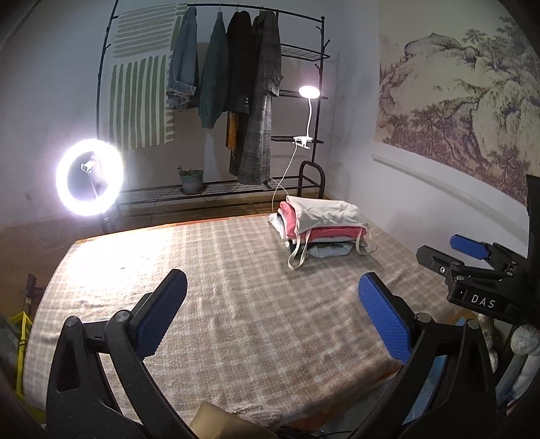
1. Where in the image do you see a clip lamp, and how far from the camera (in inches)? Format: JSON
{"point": [309, 93], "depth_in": 37.2}
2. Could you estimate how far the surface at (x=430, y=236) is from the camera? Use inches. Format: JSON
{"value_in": 36.5}
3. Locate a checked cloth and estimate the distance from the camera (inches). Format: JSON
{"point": [236, 290], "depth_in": 17.4}
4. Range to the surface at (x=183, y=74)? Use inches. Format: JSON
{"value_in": 28.9}
